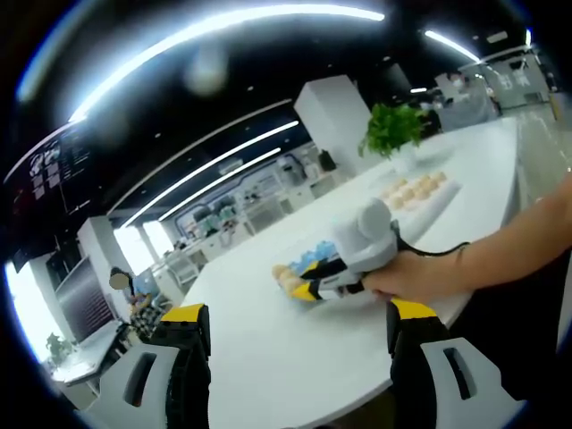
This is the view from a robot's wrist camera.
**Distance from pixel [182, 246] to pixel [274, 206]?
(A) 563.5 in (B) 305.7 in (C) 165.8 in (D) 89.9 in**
(C) 165.8 in

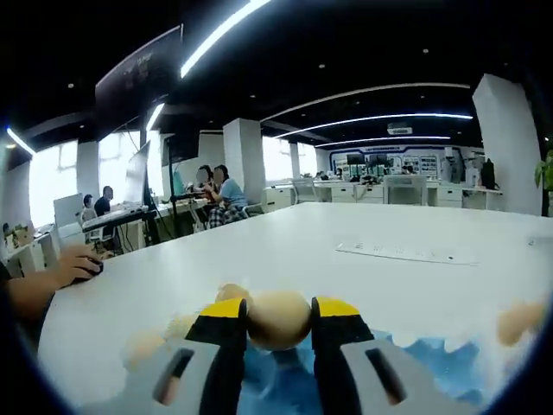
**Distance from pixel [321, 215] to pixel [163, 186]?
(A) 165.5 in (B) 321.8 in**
(A) 165.5 in

